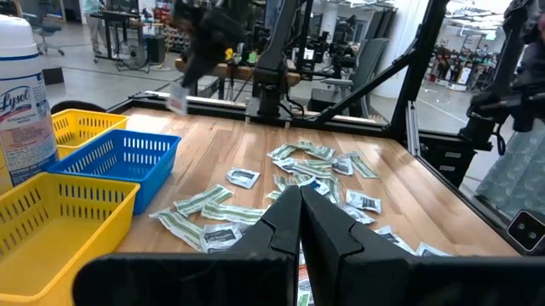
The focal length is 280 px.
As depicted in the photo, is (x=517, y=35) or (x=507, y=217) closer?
(x=517, y=35)

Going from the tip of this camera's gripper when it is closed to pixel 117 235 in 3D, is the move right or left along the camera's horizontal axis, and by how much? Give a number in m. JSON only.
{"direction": "left", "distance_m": 0.172}

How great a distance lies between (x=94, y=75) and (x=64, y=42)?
1958mm

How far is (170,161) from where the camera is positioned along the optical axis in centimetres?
42.7

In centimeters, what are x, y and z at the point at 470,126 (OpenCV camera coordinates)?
(56.4, -8.5, 78.5)

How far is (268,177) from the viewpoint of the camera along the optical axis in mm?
486

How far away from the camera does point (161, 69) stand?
15.404ft

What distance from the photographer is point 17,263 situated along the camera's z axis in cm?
26.2

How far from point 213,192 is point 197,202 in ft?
0.112

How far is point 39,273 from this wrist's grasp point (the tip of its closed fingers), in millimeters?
287

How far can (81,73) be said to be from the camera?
3914 millimetres

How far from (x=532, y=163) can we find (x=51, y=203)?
8.385 ft

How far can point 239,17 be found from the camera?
1.595 ft

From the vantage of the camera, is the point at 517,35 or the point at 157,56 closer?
the point at 517,35

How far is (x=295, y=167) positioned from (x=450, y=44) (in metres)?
4.360

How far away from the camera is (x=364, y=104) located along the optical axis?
2.101 m

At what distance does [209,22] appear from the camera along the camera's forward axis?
0.399 meters

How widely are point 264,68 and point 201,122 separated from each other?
0.210 m

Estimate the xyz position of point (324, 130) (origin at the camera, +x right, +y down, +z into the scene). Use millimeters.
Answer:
(139, -70, 760)

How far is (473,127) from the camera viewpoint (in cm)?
77.5

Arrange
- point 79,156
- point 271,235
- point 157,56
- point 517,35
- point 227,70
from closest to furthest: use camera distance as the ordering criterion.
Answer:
point 271,235 < point 79,156 < point 517,35 < point 227,70 < point 157,56

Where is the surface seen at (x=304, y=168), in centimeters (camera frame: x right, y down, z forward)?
(5.7, 2.5, 52.5)

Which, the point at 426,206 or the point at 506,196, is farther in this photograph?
the point at 506,196

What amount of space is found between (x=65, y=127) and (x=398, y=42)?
14.557ft

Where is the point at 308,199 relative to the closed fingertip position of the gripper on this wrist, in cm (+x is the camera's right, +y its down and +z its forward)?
(0.1, -0.5, -1.9)

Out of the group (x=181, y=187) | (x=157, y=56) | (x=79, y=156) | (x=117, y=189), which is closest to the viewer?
(x=117, y=189)

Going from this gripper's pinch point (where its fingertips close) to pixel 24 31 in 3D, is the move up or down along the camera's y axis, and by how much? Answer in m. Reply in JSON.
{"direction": "up", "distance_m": 0.139}
